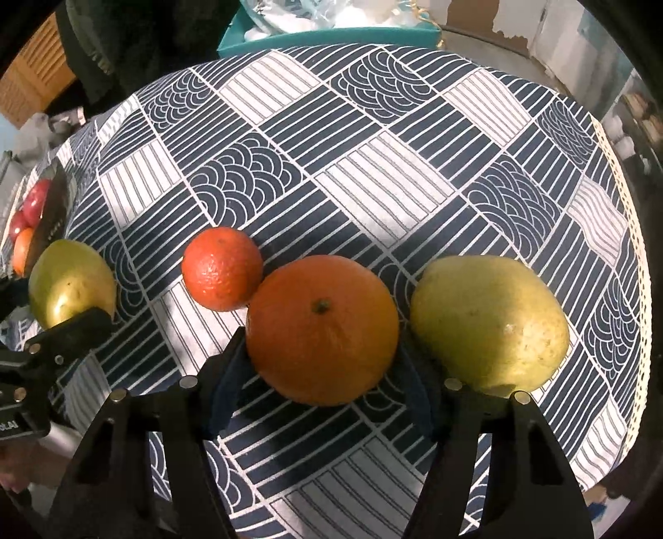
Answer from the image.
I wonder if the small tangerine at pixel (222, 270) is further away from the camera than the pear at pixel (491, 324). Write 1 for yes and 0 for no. 1
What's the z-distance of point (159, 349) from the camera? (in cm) 14.0
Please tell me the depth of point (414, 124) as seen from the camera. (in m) 0.169
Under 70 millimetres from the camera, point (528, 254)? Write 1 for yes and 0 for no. 0
